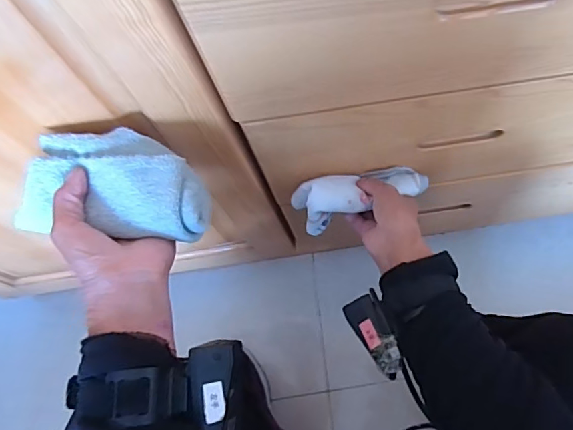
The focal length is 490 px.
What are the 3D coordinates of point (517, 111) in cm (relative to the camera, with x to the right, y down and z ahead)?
(23.3, -10.4, 46.0)

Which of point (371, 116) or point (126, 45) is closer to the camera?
point (126, 45)

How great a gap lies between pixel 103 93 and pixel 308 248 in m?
0.469

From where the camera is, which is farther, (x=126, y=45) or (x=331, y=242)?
(x=331, y=242)

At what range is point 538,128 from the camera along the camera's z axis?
0.485 m

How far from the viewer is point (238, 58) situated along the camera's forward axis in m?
0.365

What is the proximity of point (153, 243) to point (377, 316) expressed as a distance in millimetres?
197

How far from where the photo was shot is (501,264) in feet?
2.724

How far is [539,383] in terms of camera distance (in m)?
0.330

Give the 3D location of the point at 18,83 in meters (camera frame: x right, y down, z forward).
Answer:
(-0.194, -0.098, 0.390)

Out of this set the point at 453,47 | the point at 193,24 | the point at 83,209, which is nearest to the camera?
the point at 193,24

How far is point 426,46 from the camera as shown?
365mm

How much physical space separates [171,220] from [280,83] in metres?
0.139

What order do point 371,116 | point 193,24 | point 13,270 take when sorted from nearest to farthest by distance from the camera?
1. point 193,24
2. point 371,116
3. point 13,270

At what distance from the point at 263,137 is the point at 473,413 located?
0.975 ft

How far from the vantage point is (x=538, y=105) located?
1.475 feet

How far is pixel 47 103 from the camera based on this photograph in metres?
0.415

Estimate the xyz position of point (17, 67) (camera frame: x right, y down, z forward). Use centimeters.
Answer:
(-18.6, -10.5, 37.2)

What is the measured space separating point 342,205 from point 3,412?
2.568 ft

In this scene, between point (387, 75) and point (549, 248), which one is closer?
point (387, 75)

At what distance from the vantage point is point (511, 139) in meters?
0.513

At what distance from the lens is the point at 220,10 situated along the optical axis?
321mm

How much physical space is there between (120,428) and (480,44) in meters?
0.369
